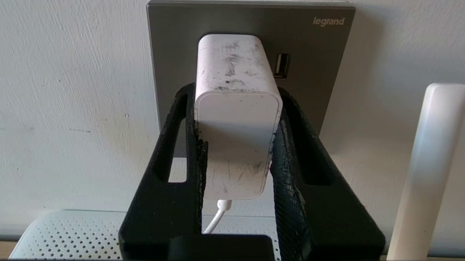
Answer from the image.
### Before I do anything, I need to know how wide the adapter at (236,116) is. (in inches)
1 inch.

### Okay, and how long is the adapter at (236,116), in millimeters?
68 millimeters.

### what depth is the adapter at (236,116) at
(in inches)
4 inches.

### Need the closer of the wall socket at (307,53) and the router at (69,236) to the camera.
The wall socket.

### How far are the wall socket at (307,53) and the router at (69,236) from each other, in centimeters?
20 centimeters.

